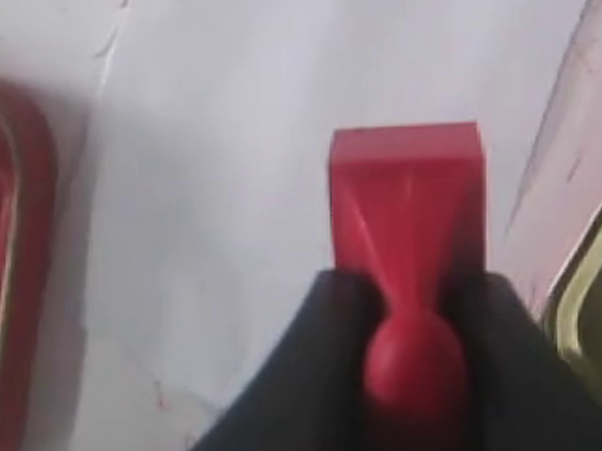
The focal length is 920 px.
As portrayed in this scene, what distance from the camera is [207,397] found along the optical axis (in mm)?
265

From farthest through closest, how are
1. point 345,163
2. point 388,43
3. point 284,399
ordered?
point 388,43, point 345,163, point 284,399

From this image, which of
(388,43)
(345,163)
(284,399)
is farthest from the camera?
(388,43)

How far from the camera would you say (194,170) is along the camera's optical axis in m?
0.257

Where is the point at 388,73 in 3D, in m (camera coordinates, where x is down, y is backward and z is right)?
(-0.041, -0.244, 0.023)

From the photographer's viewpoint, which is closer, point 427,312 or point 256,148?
point 427,312

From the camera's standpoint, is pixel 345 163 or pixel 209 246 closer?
pixel 345 163

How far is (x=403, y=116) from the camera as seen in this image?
0.802ft

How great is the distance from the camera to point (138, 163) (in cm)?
26.0

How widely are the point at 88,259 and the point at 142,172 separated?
0.029m

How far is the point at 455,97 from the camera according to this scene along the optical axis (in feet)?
0.792

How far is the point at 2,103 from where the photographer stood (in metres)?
0.255

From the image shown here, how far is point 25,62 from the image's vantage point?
0.861ft

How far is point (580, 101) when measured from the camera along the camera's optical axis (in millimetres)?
235

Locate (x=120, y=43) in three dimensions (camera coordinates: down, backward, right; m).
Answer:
(-0.050, -0.257, -0.050)

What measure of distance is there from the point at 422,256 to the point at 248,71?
0.155 metres

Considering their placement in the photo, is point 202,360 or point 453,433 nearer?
point 453,433

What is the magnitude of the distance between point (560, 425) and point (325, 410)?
0.022m

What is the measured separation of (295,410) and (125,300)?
7.22 inches

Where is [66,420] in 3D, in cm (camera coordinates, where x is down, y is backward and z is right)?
(5.4, -27.5, -6.5)

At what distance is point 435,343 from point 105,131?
18.0cm

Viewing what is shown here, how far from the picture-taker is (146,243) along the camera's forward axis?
26.2 cm

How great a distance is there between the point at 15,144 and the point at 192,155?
4.6 cm
